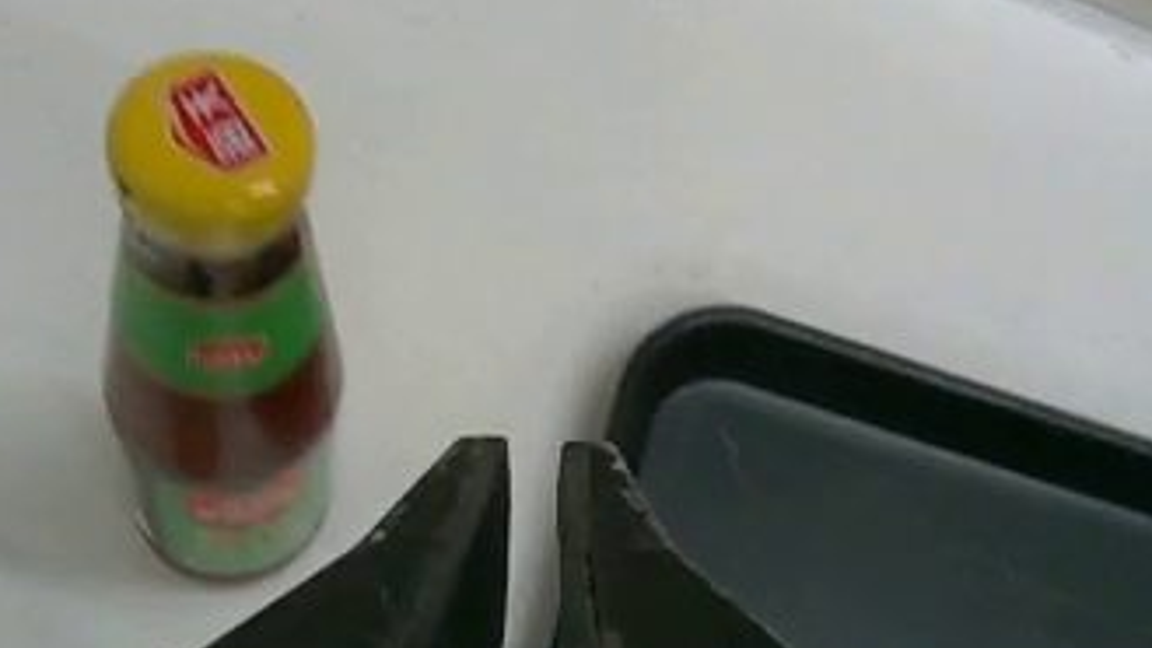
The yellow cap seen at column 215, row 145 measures 0.032 meters across.
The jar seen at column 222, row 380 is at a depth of 0.260 meters.
